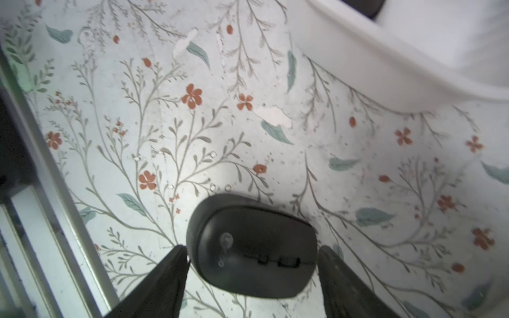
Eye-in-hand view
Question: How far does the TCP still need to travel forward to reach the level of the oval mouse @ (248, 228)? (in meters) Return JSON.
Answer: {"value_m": 0.024}

